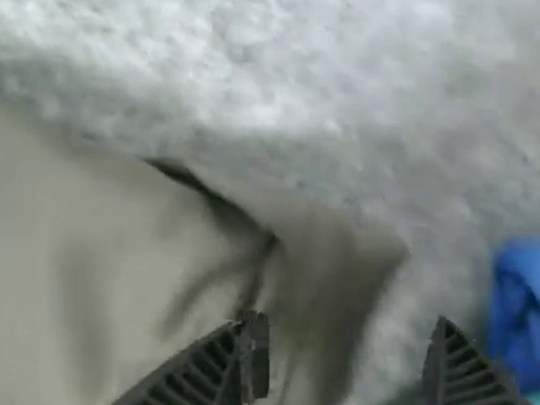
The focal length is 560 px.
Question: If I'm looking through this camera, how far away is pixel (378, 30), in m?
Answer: 0.139 metres

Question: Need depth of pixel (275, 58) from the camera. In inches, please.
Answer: 5.5 inches

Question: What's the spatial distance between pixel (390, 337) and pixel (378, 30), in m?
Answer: 0.082 metres

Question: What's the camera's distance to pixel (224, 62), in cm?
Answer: 14.1 centimetres

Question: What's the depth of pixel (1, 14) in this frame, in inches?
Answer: 5.5 inches

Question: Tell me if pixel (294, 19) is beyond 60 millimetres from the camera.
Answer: yes

